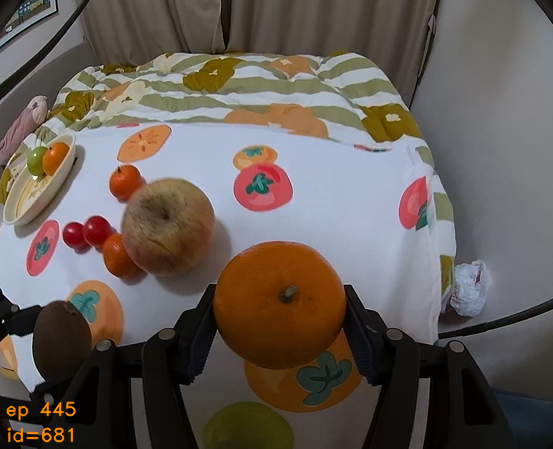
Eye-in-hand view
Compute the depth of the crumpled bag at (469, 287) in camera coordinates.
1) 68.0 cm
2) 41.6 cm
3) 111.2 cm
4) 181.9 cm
2) 41.6 cm
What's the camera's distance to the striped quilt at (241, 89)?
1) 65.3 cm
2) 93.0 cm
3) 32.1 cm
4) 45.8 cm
1) 65.3 cm
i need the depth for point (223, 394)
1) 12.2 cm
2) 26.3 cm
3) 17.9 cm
1) 12.2 cm
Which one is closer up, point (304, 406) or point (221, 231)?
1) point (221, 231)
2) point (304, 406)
2) point (304, 406)
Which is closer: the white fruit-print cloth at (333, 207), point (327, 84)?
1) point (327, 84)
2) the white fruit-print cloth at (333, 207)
2) the white fruit-print cloth at (333, 207)
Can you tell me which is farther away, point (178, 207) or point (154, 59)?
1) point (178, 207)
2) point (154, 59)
2) point (154, 59)
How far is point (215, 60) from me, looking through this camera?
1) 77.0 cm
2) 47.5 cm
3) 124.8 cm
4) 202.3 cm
1) 77.0 cm
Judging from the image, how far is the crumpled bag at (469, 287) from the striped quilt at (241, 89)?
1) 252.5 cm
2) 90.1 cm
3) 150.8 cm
2) 90.1 cm
